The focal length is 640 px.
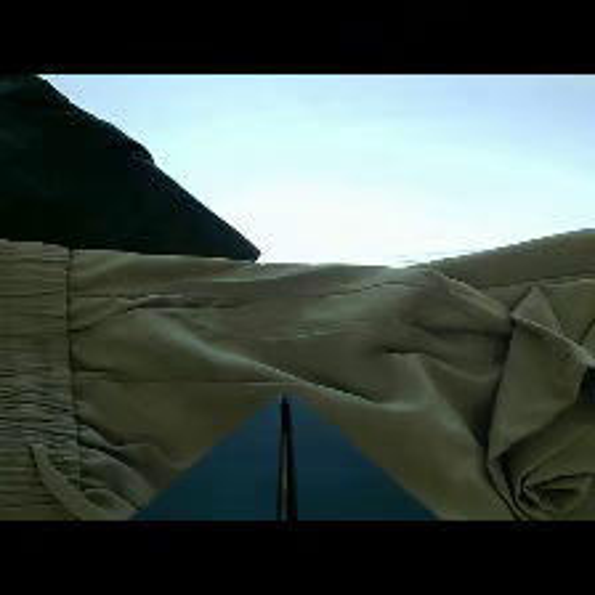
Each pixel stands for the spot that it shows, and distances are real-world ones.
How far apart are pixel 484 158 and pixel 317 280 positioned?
0.620ft

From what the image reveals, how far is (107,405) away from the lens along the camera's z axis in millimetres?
411

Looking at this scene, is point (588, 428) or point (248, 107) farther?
point (248, 107)

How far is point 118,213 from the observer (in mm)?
515

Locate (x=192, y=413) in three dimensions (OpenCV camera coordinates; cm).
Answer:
(-5.4, 6.7, 40.7)

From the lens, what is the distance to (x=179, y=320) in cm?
44.3

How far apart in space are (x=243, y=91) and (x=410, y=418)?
1.102 feet

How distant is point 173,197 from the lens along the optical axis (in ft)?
1.72

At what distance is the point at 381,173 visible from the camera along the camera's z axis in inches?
20.97

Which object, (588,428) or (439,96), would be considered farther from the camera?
(439,96)

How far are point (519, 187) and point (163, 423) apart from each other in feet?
1.11

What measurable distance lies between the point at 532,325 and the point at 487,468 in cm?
10.3

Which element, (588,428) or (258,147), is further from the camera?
(258,147)

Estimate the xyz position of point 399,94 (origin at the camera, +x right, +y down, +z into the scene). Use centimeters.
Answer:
(10.8, -18.8, 56.1)

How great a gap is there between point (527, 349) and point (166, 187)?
12.06 inches

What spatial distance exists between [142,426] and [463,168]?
1.083 feet

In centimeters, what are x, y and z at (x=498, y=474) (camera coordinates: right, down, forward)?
(13.8, 10.4, 39.9)

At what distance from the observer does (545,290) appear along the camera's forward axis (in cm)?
46.2

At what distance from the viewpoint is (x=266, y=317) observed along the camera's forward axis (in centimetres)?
45.4

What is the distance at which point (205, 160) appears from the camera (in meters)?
0.55

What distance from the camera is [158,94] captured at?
0.58 meters
